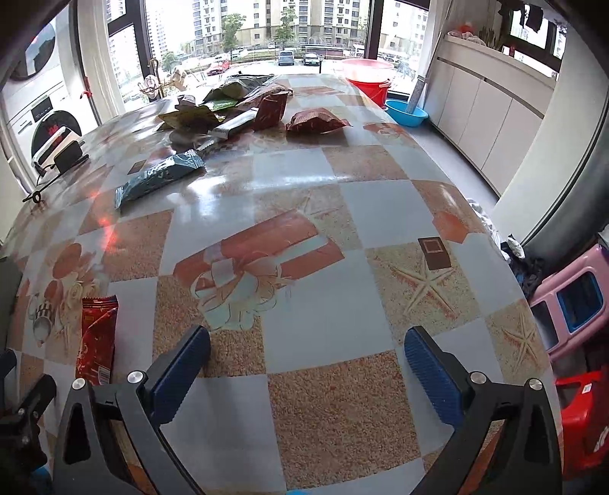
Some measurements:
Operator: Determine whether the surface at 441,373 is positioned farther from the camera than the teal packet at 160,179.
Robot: no
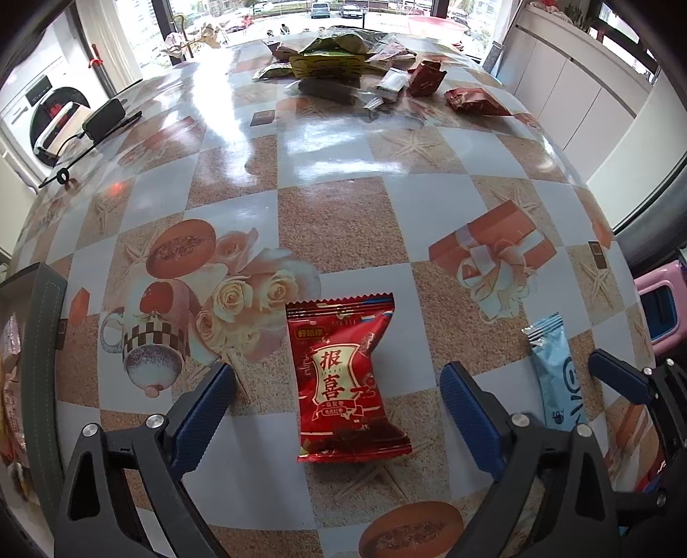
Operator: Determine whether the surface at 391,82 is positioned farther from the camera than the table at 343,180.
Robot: yes
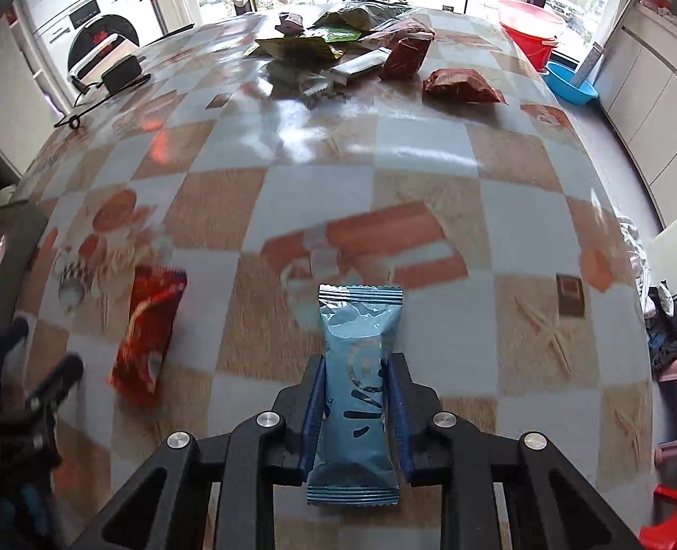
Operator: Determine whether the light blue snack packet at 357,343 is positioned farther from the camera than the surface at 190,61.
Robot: no
